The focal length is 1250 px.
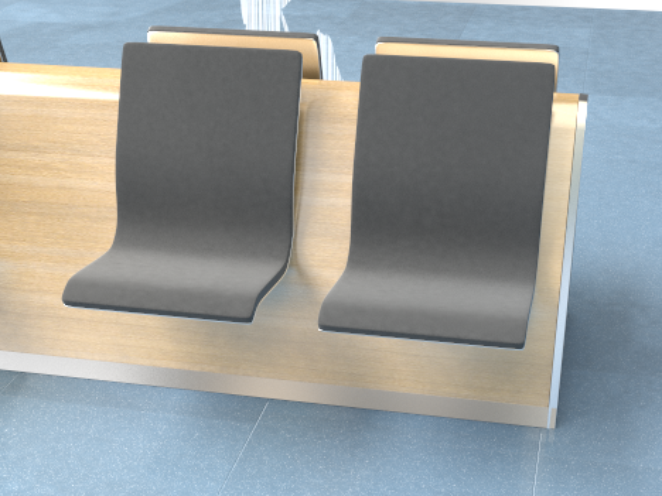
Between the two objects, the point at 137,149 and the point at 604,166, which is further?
the point at 604,166

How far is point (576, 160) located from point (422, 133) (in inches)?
15.7

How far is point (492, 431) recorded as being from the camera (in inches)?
128

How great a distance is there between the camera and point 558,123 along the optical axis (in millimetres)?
3250

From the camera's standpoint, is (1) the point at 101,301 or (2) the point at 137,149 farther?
(2) the point at 137,149

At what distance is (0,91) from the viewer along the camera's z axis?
3546 millimetres

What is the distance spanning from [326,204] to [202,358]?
21.6 inches

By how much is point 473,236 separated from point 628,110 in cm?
300

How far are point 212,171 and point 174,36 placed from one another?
46 cm

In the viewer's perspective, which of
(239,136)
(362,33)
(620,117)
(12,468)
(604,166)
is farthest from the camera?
(362,33)

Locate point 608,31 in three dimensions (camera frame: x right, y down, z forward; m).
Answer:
(1.63, -1.26, 7.53)

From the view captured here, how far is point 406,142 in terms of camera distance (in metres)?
3.26

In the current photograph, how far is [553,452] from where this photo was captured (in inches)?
124

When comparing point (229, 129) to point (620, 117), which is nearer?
point (229, 129)

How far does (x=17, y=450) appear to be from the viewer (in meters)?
3.16

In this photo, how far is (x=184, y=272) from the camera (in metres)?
3.23

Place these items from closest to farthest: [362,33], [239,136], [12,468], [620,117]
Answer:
[12,468] < [239,136] < [620,117] < [362,33]

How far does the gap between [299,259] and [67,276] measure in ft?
2.20

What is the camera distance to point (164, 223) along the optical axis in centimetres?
342

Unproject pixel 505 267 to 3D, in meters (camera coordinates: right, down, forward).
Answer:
(0.45, 0.05, 3.24)

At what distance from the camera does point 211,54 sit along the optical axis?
336cm

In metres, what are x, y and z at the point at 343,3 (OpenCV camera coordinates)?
(0.08, -1.58, 8.28)

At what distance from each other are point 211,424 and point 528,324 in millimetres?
889
